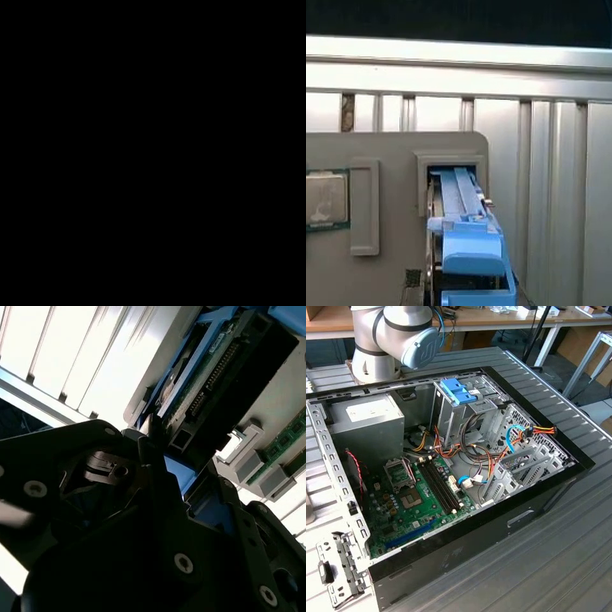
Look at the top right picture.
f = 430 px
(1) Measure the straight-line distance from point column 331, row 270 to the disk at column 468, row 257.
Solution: 0.160m.
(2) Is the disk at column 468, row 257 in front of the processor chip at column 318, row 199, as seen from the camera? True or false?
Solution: True.
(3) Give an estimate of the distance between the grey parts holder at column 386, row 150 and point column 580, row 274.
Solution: 0.159m.
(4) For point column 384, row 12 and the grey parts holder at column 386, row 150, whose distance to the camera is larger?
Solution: Point column 384, row 12.
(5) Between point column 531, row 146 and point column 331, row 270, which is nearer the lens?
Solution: Point column 331, row 270.
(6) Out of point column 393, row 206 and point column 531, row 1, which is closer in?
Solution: Point column 393, row 206.
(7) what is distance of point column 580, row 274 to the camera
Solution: 0.303m.
